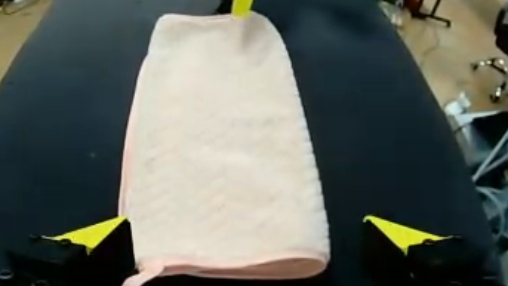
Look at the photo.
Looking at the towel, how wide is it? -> 0.186 metres
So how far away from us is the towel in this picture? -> 0.300 metres
